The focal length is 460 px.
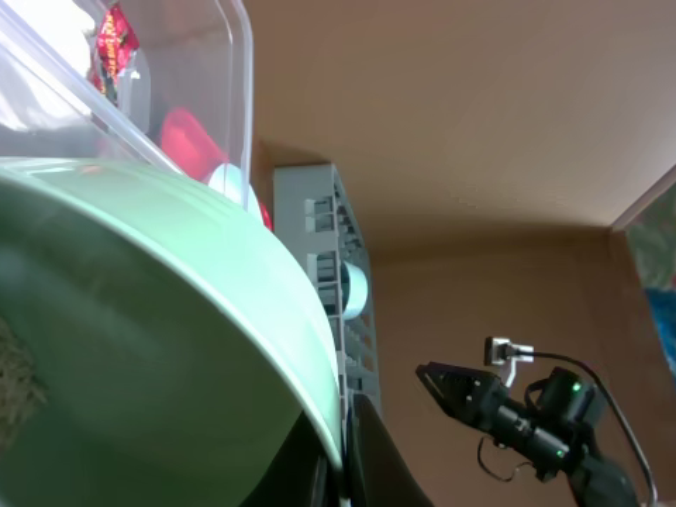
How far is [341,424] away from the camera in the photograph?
0.076 meters

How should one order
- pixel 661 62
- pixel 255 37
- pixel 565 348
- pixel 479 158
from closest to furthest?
pixel 255 37
pixel 661 62
pixel 479 158
pixel 565 348

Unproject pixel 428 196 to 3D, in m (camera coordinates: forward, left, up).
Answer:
(0.921, -0.184, 0.115)

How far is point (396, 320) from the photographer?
4.073 feet

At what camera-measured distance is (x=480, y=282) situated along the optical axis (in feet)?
4.054

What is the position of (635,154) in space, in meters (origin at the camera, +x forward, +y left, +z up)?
(0.803, -0.532, 0.177)

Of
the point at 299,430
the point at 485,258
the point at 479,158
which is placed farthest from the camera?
the point at 485,258

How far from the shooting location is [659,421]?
3.423 feet

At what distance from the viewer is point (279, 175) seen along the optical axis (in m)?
0.765

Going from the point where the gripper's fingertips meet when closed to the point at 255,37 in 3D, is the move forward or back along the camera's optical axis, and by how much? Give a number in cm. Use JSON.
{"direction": "forward", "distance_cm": 43.2}

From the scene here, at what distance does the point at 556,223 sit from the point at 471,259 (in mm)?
251

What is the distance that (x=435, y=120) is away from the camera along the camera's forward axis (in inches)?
27.12

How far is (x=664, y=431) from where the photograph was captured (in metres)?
1.035

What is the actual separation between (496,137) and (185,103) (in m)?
0.545

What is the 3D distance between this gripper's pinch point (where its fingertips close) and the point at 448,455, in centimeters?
113.5

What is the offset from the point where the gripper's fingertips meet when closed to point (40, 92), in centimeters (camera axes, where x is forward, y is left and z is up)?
(12.0, 14.1, 11.0)

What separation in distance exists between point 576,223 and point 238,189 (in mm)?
1011

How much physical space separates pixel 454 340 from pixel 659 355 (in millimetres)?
492

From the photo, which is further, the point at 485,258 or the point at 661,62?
the point at 485,258

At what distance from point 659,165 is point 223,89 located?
33.75 inches

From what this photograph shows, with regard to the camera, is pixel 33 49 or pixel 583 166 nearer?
pixel 33 49

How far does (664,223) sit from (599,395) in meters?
2.853

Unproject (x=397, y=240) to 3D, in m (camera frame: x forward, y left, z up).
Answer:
(1.140, -0.150, 0.033)

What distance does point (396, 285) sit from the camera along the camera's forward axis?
1.273 meters

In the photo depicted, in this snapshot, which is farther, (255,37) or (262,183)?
(262,183)

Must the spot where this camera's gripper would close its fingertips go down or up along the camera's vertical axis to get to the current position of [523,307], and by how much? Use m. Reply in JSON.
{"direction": "down", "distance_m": 0.108}

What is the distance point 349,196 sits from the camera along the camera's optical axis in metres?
0.906
